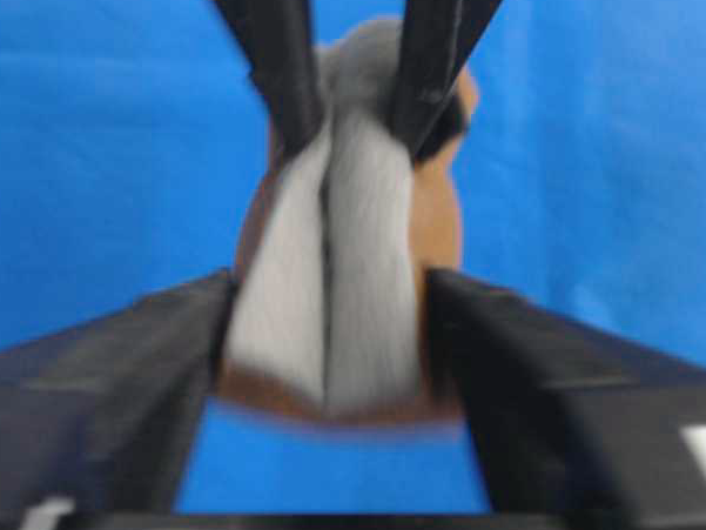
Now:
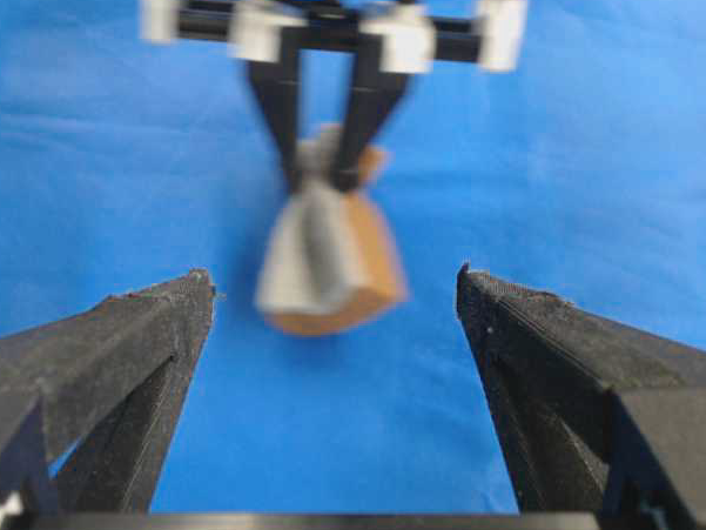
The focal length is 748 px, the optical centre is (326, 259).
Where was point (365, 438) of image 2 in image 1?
[367, 481]
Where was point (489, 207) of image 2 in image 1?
[526, 168]
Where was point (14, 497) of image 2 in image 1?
on the gripper
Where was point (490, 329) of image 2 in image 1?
on the gripper
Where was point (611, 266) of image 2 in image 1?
[675, 246]
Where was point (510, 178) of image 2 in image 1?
[554, 124]
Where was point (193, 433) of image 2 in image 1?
hidden
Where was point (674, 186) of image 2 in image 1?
out of view
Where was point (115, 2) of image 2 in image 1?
out of view
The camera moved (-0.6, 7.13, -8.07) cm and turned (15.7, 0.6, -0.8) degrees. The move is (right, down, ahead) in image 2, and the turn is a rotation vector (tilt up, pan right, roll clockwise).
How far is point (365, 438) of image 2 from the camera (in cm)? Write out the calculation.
In image 1: (367, 481)
Lens distortion: small
With the camera's turn undone = (367, 481) rotated by (-15.7, -0.6, 0.8) degrees = (359, 731)
Parallax in y = 731 - 438 = 293 px
Pixels from centre = 731 - 259 = 472 px
Depth = (focal length × move down - pixels from centre × move ahead) / parallax = (748 × 7.13 - 472 × (-8.07)) / 293 = (5333.24 - (-3809.04)) / 293 = 9142.28 / 293 = 31.2 cm
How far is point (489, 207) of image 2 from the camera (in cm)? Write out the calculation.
In image 1: (526, 168)
Lens distortion: small
With the camera's turn undone = (526, 168) rotated by (-15.7, -0.6, 0.8) degrees = (518, 377)
Parallax in y = 377 - 207 = 170 px
Pixels from centre = 377 - 259 = 118 px
Depth = (focal length × move down - pixels from centre × move ahead) / parallax = (748 × 7.13 - 118 × (-8.07)) / 170 = (5333.24 - (-952.26)) / 170 = 6285.5 / 170 = 37.0 cm
